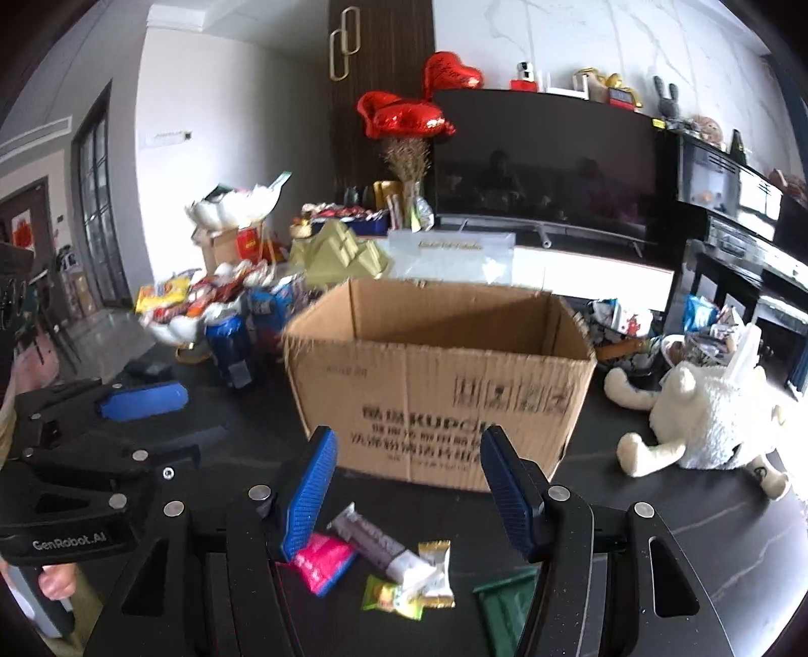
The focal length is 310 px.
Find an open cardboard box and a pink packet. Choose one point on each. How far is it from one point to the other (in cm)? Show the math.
Open cardboard box: at (439, 384), depth ≈ 20.9 cm
Pink packet: at (322, 561), depth ≈ 19.2 cm
Offset across the image ≈ 16.5 cm
Depth offset = 20.9 − 19.2 = 1.7 cm
Straight-line distance = √(offset across the image² + depth offset²) = √(16.5² + 1.7²) = 16.6 cm
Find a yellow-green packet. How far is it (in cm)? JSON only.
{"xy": [393, 597], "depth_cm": 17.5}
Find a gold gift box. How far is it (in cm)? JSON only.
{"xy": [343, 253], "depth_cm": 49.4}
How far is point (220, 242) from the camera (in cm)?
191.3
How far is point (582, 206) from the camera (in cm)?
128.9
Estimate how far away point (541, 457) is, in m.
0.223
